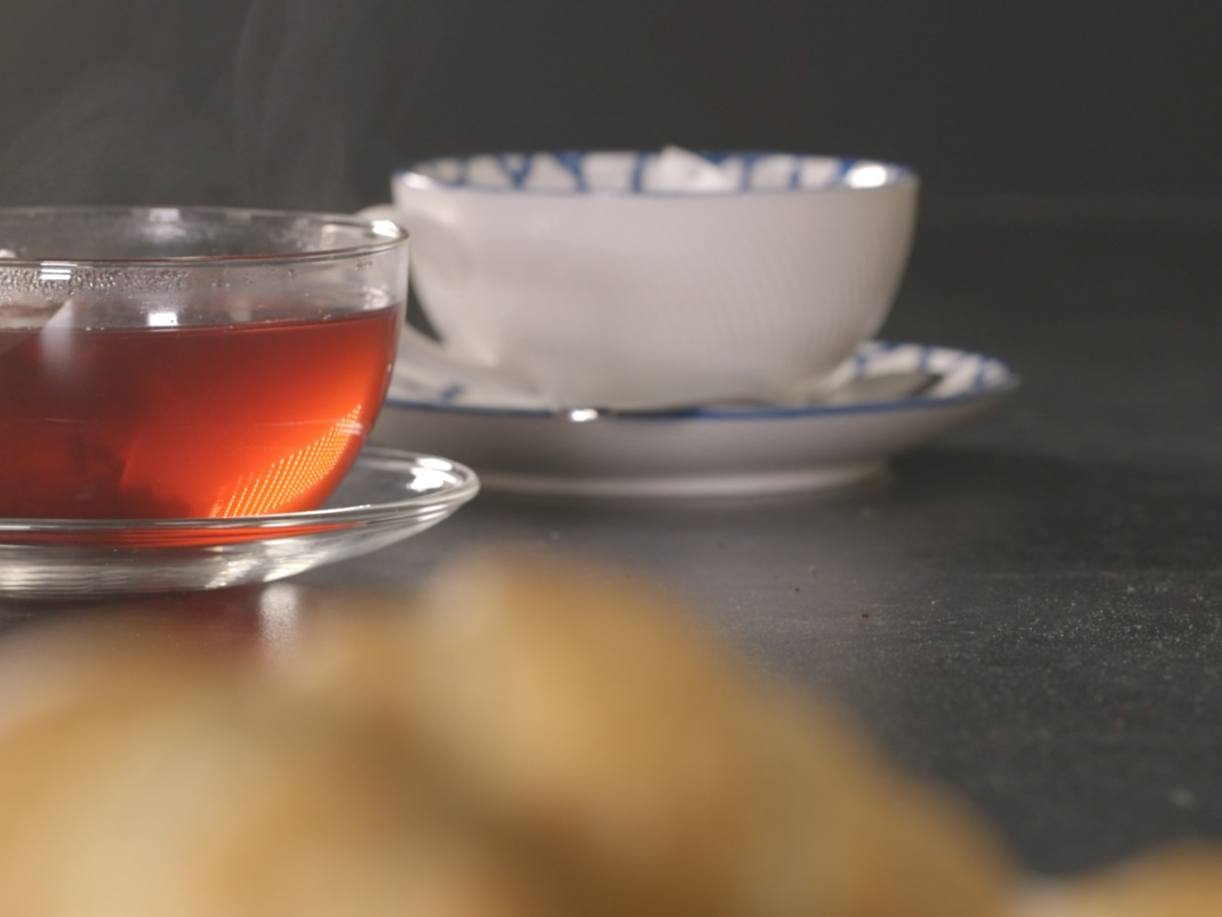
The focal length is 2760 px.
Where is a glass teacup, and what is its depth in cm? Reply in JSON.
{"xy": [92, 359], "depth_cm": 46.3}
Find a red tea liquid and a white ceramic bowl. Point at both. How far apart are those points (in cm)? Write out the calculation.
Red tea liquid: at (114, 411), depth ≈ 46.7 cm
White ceramic bowl: at (652, 270), depth ≈ 57.3 cm
Gap in the image plane ≈ 10.5 cm
Depth gap = 57.3 - 46.7 = 10.6 cm
Distance = √(gap in the image plane² + depth gap²) = √(10.5² + 10.6²) = 14.9 cm
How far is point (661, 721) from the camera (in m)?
0.30
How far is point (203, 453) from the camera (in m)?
0.47
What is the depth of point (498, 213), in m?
0.58
